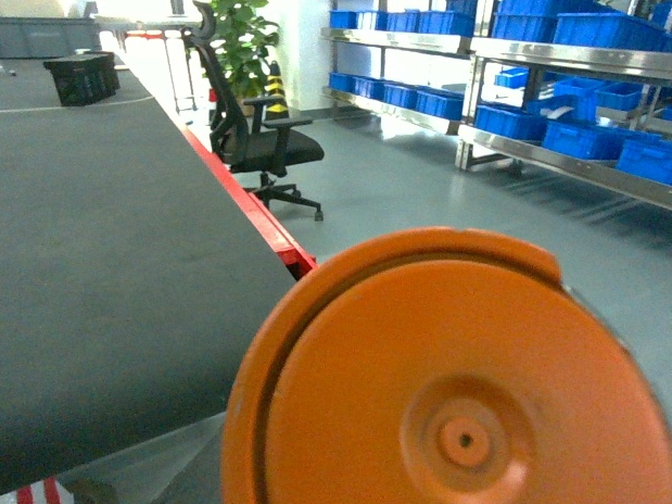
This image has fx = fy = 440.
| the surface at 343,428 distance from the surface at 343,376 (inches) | 0.4 |
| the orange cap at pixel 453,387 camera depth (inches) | 3.5 |
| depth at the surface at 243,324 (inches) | 18.4 |
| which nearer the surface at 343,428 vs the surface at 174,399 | surface at 343,428 |
